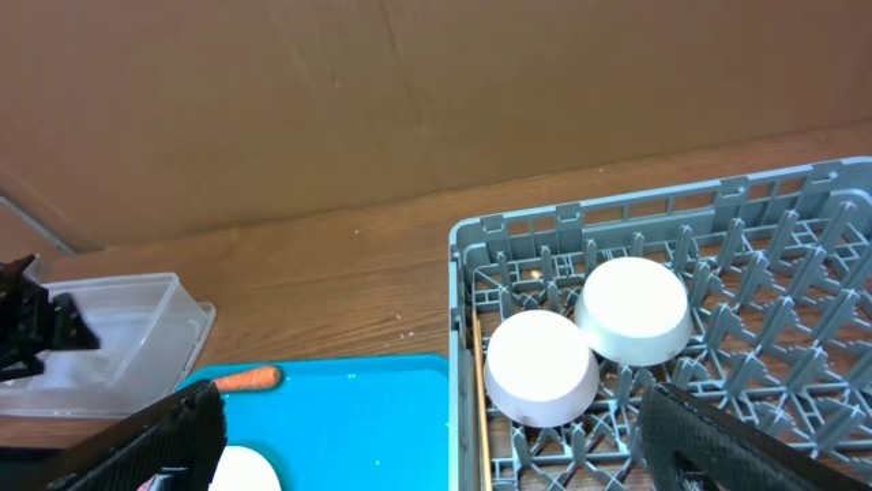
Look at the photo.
[INFO] d(the chopstick near x=477, y=322, the teal tray near x=346, y=428): 8.0 inches
[INFO] width across the white bowl near x=540, y=366: 4.2 inches
[INFO] dist the white bowl near x=540, y=366 to the grey dish rack near x=758, y=236: 13.9 inches
